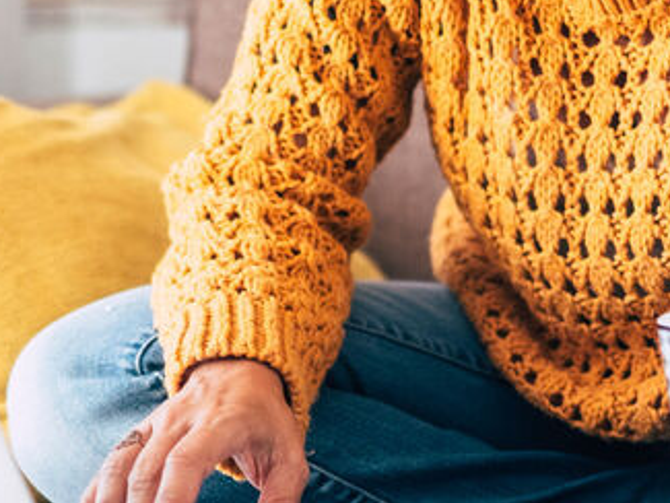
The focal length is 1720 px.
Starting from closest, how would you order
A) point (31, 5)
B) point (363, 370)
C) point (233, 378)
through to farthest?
point (233, 378) → point (363, 370) → point (31, 5)

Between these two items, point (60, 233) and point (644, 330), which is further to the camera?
point (60, 233)

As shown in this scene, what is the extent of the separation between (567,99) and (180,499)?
406 millimetres

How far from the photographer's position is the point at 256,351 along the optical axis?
1.04m

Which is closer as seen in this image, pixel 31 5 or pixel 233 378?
pixel 233 378

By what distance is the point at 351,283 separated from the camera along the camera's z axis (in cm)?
119

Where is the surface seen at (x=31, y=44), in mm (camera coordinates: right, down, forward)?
(-386, -265, 2228)

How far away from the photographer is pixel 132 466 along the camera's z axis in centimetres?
95

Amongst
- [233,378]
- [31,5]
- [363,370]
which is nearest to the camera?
[233,378]

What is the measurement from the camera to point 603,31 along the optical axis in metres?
1.14

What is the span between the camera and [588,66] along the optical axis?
114 cm

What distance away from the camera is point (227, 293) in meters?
1.07

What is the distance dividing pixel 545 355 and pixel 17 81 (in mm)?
1173

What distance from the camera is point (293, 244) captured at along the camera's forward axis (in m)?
1.14

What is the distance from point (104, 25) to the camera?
7.32 feet

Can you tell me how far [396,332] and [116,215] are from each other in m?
0.32

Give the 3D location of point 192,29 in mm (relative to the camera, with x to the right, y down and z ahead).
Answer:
(-152, -239, 1860)

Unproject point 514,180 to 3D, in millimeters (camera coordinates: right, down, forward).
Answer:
(123, -49, 1168)

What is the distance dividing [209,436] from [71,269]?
1.51 feet

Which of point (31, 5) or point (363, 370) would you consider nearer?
point (363, 370)

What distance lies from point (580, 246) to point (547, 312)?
3.0 inches

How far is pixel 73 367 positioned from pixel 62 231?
10.7 inches

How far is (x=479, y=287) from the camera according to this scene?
1286 mm
